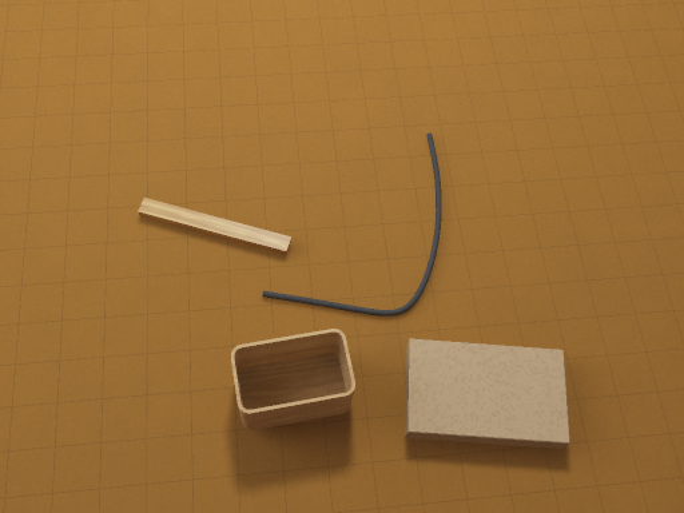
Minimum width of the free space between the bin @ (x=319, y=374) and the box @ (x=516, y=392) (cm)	5.0
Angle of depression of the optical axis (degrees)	64
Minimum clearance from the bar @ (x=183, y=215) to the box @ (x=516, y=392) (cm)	14.9
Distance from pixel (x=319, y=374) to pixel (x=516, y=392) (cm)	17.8
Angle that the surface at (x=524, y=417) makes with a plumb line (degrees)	90
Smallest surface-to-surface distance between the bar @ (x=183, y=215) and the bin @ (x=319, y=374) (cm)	10.5
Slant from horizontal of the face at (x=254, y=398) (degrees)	0
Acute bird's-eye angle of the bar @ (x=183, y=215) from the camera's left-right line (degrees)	15
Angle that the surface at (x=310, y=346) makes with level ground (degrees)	90
